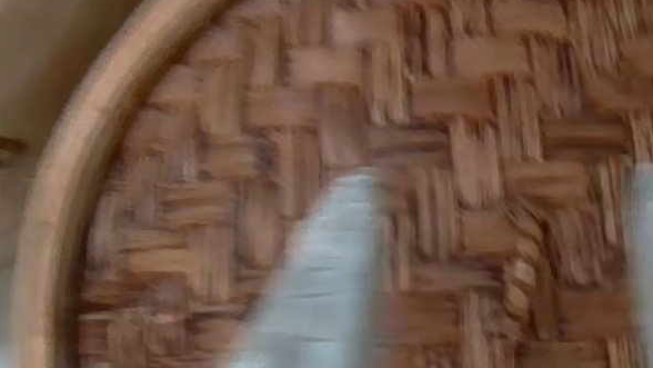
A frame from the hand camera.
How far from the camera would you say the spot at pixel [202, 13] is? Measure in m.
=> ~0.231 m
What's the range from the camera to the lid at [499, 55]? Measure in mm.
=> ~206 mm
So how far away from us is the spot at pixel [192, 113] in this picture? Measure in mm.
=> ~224 mm
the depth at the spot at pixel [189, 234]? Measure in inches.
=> ~8.4 in
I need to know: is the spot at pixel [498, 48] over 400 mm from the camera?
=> no
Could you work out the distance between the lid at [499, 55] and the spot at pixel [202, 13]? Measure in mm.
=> ~92 mm
